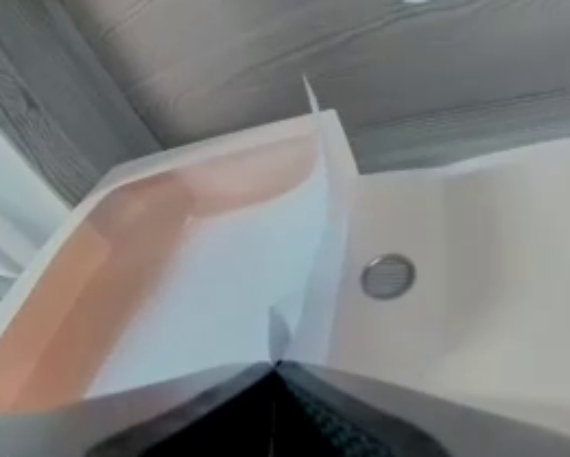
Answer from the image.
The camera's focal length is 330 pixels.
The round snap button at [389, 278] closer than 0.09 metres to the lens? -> no
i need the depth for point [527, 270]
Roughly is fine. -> about 0.13 metres
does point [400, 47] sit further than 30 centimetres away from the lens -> no
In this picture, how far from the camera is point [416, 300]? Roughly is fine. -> about 0.15 metres
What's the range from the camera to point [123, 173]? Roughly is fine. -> about 0.27 metres
